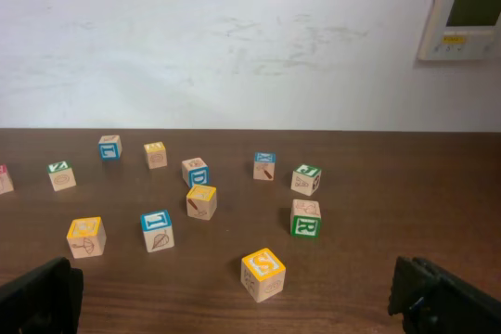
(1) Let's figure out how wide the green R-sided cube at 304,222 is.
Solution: 3 cm
